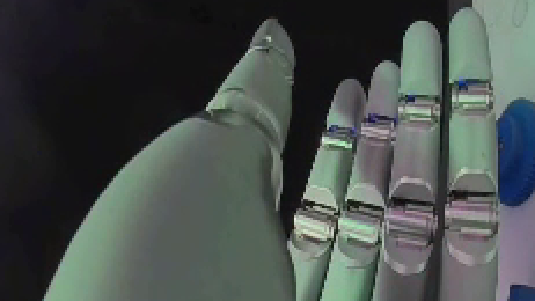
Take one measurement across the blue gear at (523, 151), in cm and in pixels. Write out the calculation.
Real size ≈ 5.5 cm
Opposite edges: (523, 100), (523, 200)
Apparent size = 200 - 100 = 100 px
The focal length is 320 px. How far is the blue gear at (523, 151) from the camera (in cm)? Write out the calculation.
Distance from the camera = focal length · real size / apparent size = 320 · 5.5 / 100 = 17.6 cm
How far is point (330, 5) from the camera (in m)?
0.664
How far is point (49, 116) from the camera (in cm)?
70.8
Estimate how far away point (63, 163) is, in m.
0.670
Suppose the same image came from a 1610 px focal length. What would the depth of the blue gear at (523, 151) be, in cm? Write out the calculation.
Distance from the camera = focal length · real size / apparent size = 1610 · 5.5 / 100 = 88.5 cm
